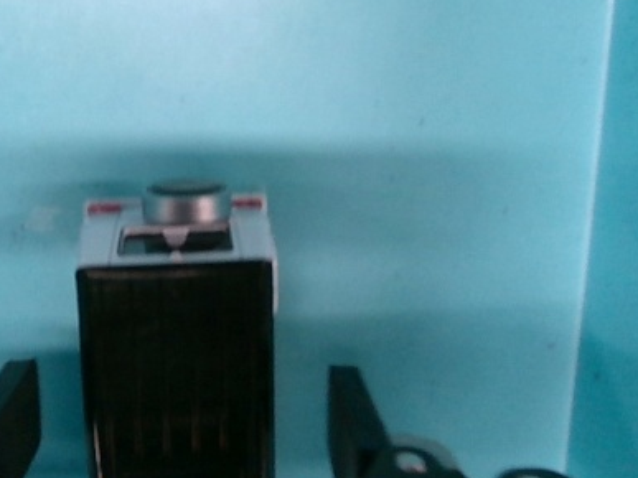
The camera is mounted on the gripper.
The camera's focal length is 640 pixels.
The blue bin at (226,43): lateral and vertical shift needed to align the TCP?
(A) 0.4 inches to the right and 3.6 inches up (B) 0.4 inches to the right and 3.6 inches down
A

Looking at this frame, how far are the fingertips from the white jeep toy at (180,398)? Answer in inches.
0.9 inches

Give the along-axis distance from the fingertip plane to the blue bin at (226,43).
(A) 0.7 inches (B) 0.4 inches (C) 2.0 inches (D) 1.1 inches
D

